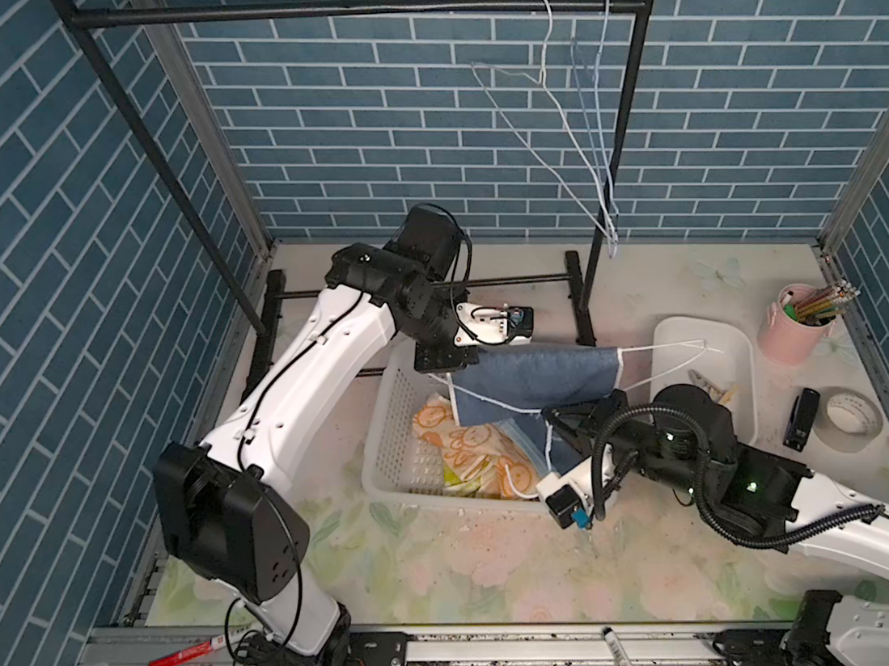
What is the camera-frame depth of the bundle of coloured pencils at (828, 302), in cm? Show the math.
Physical span ≈ 10.1 cm
Edges: (797, 313), (860, 290)
Span in pixels = sqrt((860 - 797)^2 + (313 - 290)^2) = 67 px
Focal length ≈ 600 px
Depth = focal length * physical span / span in pixels = 600 * 10.1 / 67 = 90.4 cm
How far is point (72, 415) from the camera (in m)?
0.744
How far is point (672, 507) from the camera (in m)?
0.887
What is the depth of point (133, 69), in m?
0.879
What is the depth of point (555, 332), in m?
1.100
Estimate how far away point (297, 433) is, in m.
0.470
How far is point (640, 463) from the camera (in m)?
0.625
